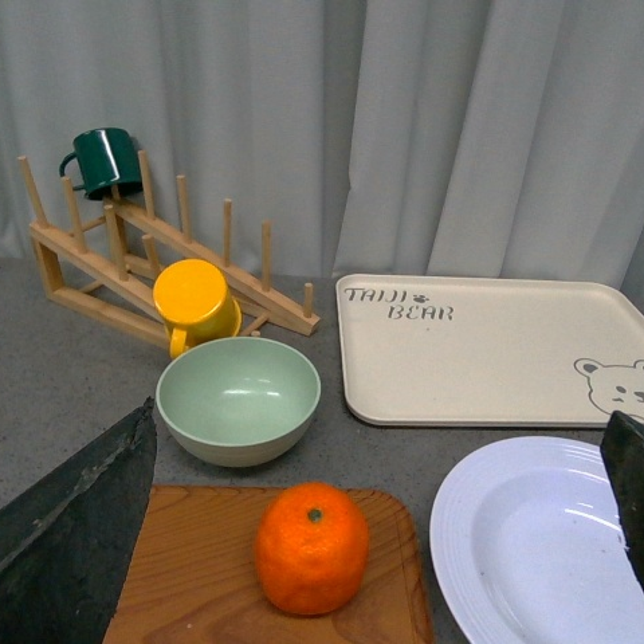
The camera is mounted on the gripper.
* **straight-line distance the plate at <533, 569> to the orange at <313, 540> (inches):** 7.1
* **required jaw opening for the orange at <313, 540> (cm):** 6.7
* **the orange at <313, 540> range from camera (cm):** 30.6
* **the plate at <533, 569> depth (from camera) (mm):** 379
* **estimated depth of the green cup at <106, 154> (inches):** 24.5
